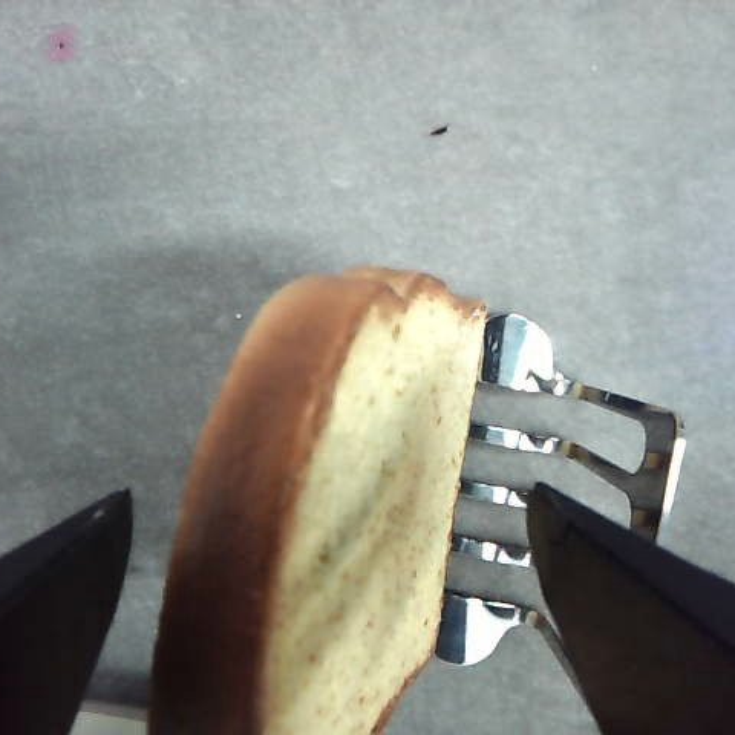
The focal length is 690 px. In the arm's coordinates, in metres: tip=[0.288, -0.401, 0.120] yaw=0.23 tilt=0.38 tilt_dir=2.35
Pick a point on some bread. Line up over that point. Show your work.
Bread: pixel (303, 601)
Spot straight below the gripper: (329, 508)
Gap right in the image ≈ 0.001 m
Gap up in the image ≈ -0.007 m
Image right, in the arm's axes = (cos(yaw), sin(yaw)) = (cos(0.23), sin(0.23)) = (0.974, 0.228)
Image up, in the arm's axes = (-sin(yaw), cos(yaw)) = (-0.228, 0.974)
Move = gap right × image right + gap up × image up = 0.001 × (0.974, 0.228) + (-0.007) × (-0.228, 0.974) = (0.003, -0.007) m
Goal = tip + move = (0.288, -0.401) + (0.003, -0.007) = (0.291, -0.408) m
Distance to move = √(0.003² + (-0.007)²) = 0.008 m
Lined up to begin with (within 0.02 m)? 0.008 < 0.02, so yes
